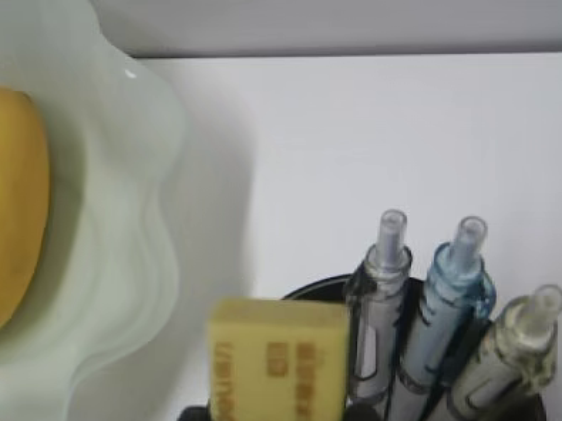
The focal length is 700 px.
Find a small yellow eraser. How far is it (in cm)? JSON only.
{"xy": [276, 352], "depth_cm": 10.4}
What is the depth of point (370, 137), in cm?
28.7
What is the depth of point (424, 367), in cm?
17.6
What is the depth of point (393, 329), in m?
0.17
